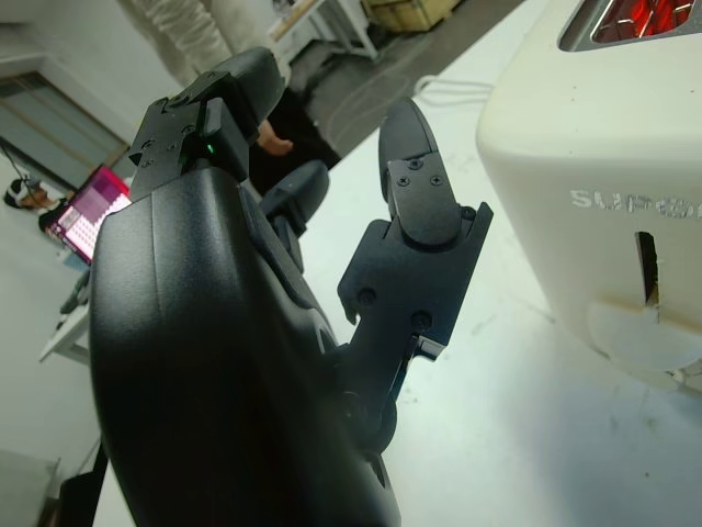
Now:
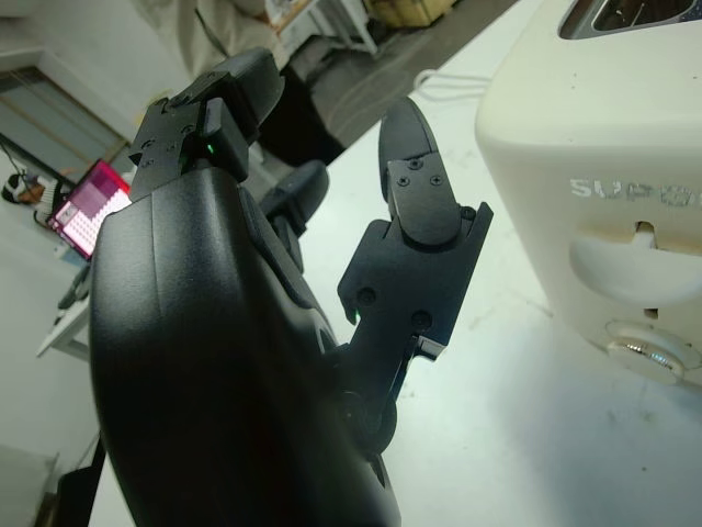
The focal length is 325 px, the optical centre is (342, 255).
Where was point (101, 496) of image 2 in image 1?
[103, 502]
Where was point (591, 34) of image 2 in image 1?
[590, 46]
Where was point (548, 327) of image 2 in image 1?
[551, 333]
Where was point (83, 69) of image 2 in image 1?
[86, 75]
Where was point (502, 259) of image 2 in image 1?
[504, 264]
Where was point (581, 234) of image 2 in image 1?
[582, 243]
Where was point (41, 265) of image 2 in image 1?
[43, 269]
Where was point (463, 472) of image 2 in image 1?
[466, 478]
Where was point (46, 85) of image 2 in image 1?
[48, 90]
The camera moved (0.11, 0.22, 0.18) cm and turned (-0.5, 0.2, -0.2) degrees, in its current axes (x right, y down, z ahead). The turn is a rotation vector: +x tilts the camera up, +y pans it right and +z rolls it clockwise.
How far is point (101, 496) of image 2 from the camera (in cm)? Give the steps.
Match in image 1: (103, 502)
Lens distortion: small
Corrected for the turn = (103, 502) rotated by (0.5, -0.2, 0.2) degrees = (102, 497)
Parallax in x = 102 − 101 = 1 px, too small to triangulate
Depth by eye ≈ 45.2 cm
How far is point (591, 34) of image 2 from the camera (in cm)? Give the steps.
Match in image 1: (590, 46)
Lens distortion: small
Corrected for the turn = (590, 46) rotated by (0.5, -0.2, 0.2) degrees = (590, 43)
Parallax in y = 43 − 34 = 9 px, too small to triangulate
Depth by eye ≈ 11.0 cm
